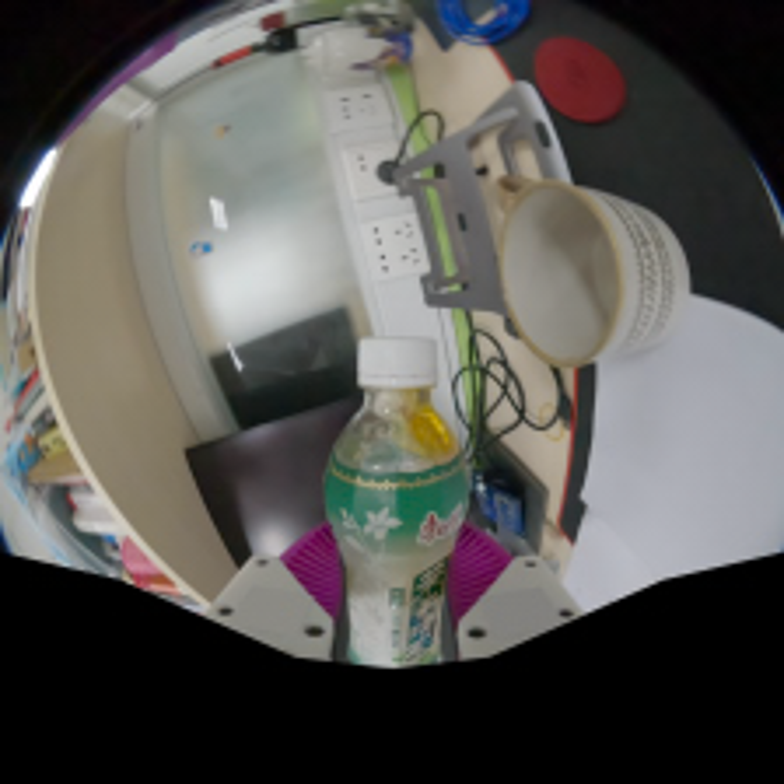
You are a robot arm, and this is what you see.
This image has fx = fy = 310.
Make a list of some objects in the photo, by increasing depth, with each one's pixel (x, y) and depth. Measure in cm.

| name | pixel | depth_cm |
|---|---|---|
| white ceramic mug | [589, 274] | 15.5 |
| white paper sheet | [600, 572] | 23.1 |
| black cable | [386, 169] | 30.6 |
| white power strip | [379, 253] | 37.0 |
| black monitor | [260, 488] | 38.6 |
| black cable | [498, 369] | 39.5 |
| blue box | [505, 509] | 40.5 |

